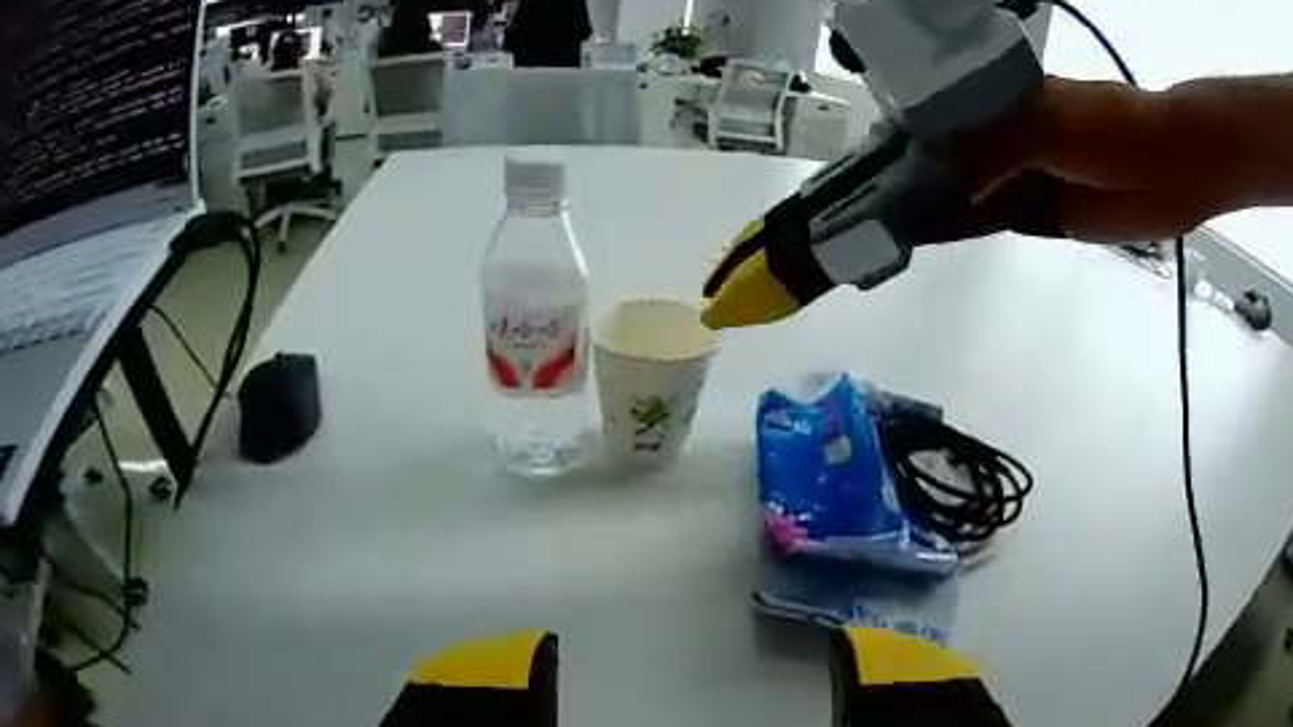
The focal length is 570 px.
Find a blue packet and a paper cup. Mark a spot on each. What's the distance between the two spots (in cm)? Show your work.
Blue packet: pixel (824, 484), depth ≈ 30.7 cm
Paper cup: pixel (653, 379), depth ≈ 29.0 cm
Gap in the image plane ≈ 11.0 cm
Depth gap = 30.7 - 29.0 = 1.7 cm
Distance = √(gap in the image plane² + depth gap²) = √(11.0² + 1.7²) = 11.1 cm
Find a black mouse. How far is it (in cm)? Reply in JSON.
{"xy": [280, 403], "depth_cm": 28.6}
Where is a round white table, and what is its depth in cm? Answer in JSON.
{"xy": [331, 634], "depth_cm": 20.4}
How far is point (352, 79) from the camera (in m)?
3.00
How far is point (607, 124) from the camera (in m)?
1.10
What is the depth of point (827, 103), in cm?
325.8
